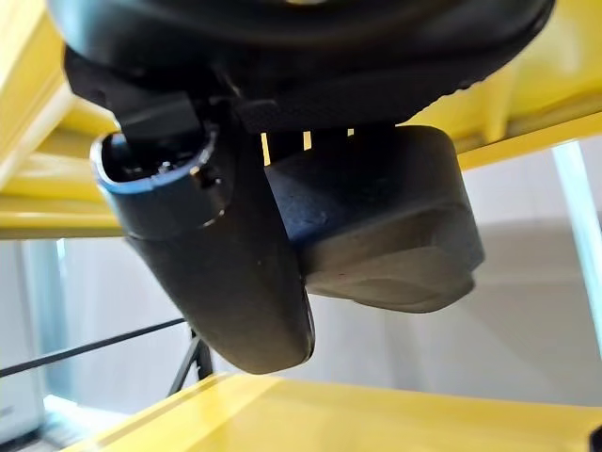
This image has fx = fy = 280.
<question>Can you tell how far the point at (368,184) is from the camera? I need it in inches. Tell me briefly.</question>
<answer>Roughly 3.3 inches from the viewpoint.</answer>
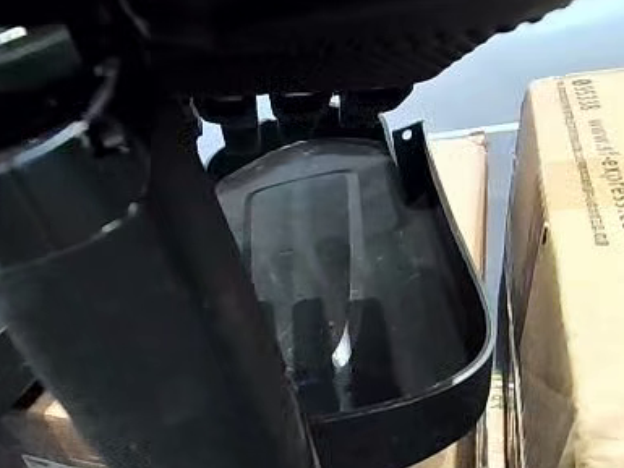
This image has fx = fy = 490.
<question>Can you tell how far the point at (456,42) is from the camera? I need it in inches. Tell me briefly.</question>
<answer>Roughly 2.6 inches from the viewpoint.</answer>
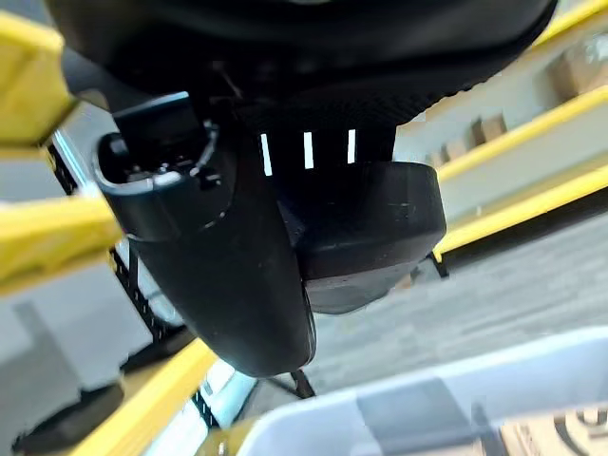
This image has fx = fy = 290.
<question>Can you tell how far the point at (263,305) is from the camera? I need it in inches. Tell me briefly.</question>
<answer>Roughly 3.1 inches from the viewpoint.</answer>
